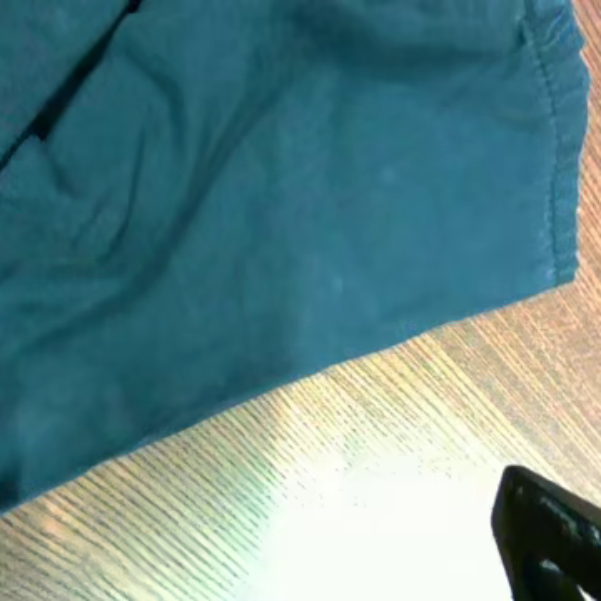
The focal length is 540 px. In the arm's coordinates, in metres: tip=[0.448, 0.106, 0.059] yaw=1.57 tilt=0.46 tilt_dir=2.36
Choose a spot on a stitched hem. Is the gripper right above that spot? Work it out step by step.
Stitched hem: at (556, 40)
Where the gripper would land: (161, 394)
Error right in the image ≈ 0.126 m
Error up in the image ≈ 0.107 m
Image right, in the arm's axes = (cos(yaw), sin(yaw)) = (cos(1.57), sin(1.57)) = (0.001, 1.000)
Image up, in the arm's axes = (-sin(yaw), cos(yaw)) = (-1.000, 0.001)
Move = error right × image right + error up × image up = 0.126 × (0.001, 1.000) + 0.107 × (-1.000, 0.001) = (-0.107, 0.126) m
New position = tip + move = (0.448, 0.106) + (-0.107, 0.126) = (0.341, 0.232) m
Distance to move = √((-0.107)² + 0.126²) = 0.165 m
Lined up (within 0.02 m)? 0.165 ≥ 0.02, so no
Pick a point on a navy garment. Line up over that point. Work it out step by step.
Navy garment: at (77, 211)
Where the gripper would land: (161, 394)
Error right in the image ≈ -0.023 m
Error up in the image ≈ 0.050 m
Image right, in the arm's axes = (cos(yaw), sin(yaw)) = (cos(1.57), sin(1.57)) = (0.001, 1.000)
Image up, in the arm's axes = (-sin(yaw), cos(yaw)) = (-1.000, 0.001)
Move = error right × image right + error up × image up = -0.023 × (0.001, 1.000) + 0.050 × (-1.000, 0.001) = (-0.050, -0.023) m
New position = tip + move = (0.448, 0.106) + (-0.050, -0.023) = (0.398, 0.083) m
Distance to move = √((-0.050)² + (-0.023)²) = 0.055 m
Lined up before the move (within 0.02 m)? 0.055 ≥ 0.02, so no
